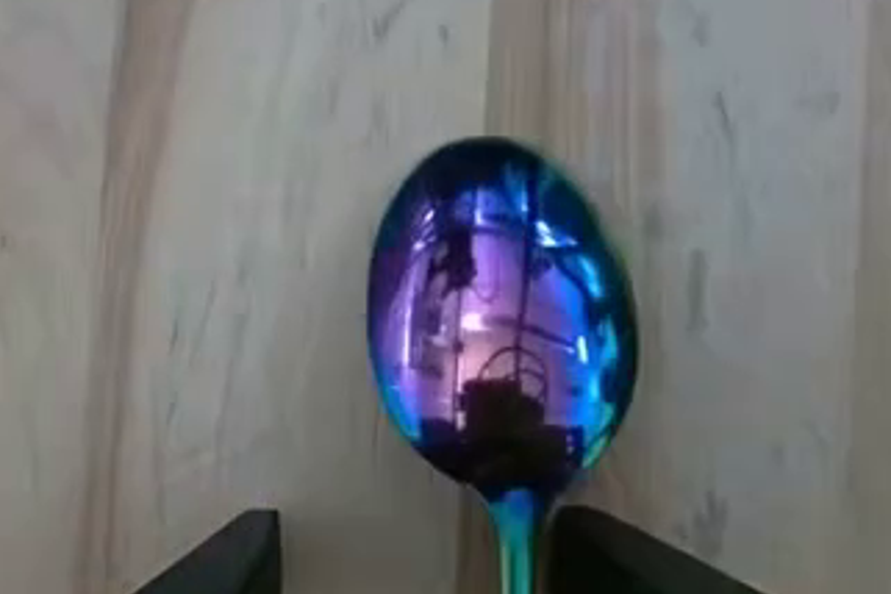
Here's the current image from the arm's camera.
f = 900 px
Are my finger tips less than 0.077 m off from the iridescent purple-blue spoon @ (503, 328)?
yep

